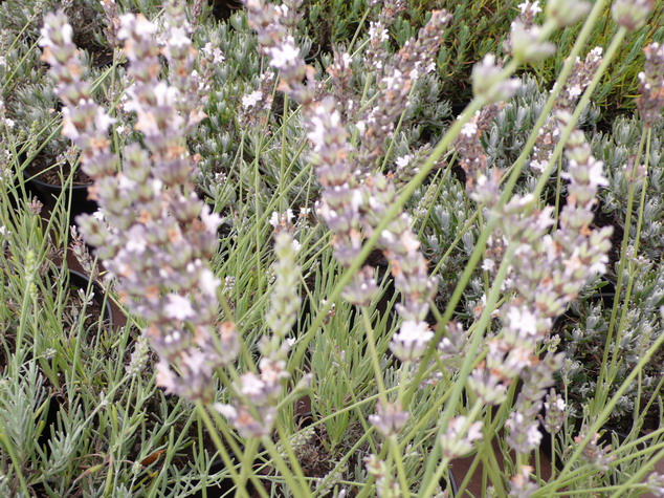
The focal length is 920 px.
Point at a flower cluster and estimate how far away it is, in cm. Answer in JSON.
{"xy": [543, 289], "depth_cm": 22.4}
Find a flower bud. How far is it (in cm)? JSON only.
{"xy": [492, 81], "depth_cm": 19.8}
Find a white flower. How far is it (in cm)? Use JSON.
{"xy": [411, 340], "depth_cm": 22.8}
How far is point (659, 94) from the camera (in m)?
0.298
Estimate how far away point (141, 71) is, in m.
0.213
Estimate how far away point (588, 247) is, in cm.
22.5
